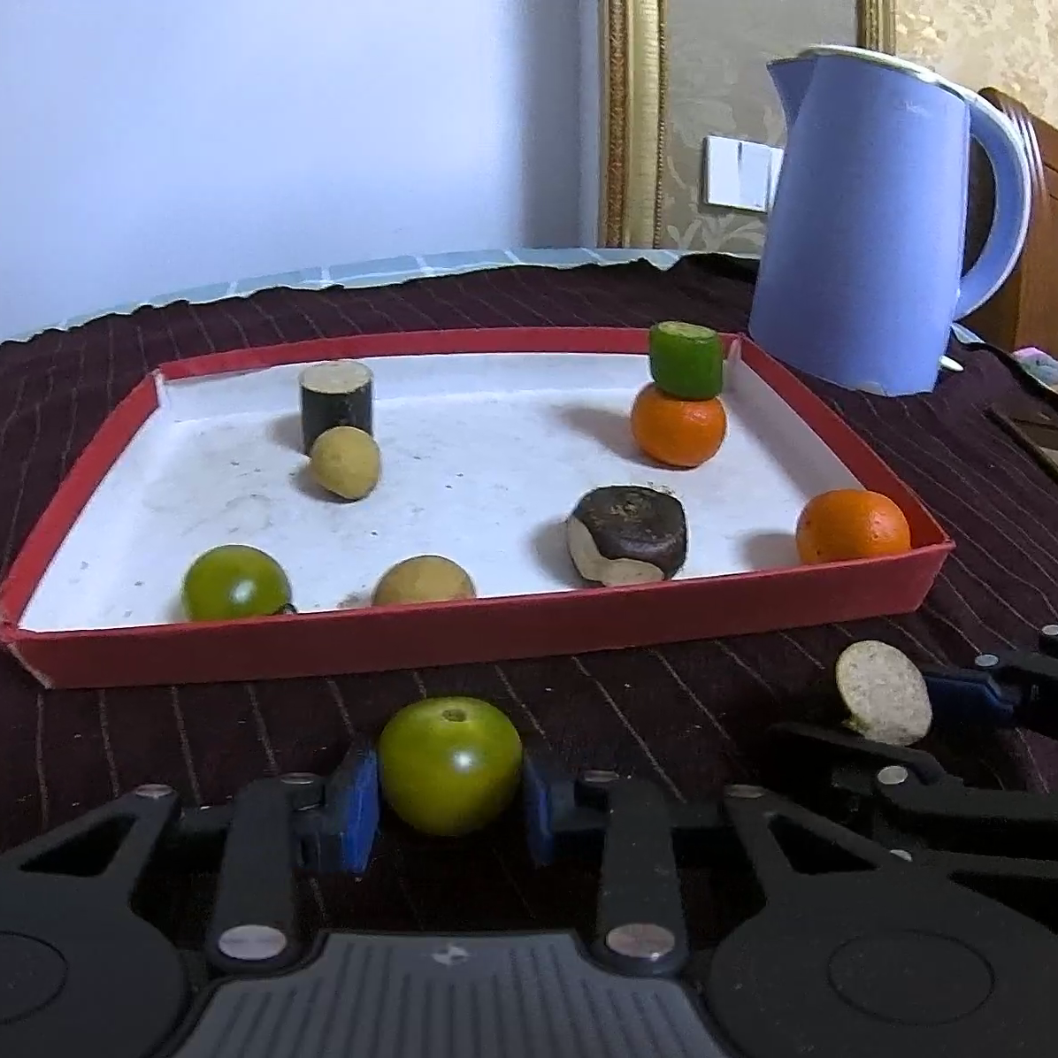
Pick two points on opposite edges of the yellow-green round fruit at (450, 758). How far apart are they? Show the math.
Physical span ≈ 2.9 cm
Edges: (446, 697), (456, 835)
Span in pixels = √((456 - 446)² + (835 - 697)²) = 138 px
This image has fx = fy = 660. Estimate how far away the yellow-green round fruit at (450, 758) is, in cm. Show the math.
Depth = focal length × physical span / span in pixels = 660 × 2.9 / 138 = 13.9 cm
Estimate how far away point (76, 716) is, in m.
0.18
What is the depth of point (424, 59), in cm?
61.2
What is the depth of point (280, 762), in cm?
17.1
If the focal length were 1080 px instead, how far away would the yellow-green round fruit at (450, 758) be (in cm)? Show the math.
Depth = focal length × physical span / span in pixels = 1080 × 2.9 / 138 = 22.7 cm
